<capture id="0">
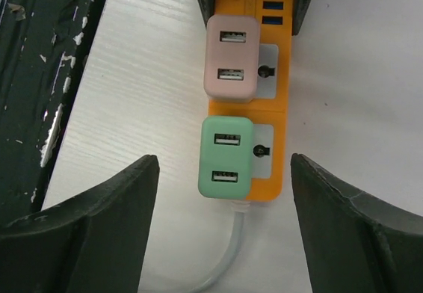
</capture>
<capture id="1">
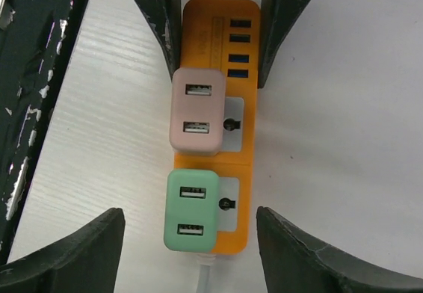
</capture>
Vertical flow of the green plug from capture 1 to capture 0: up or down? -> Up
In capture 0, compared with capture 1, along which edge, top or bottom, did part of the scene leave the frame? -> Top
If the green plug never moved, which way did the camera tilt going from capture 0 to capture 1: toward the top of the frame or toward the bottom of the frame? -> Toward the top of the frame
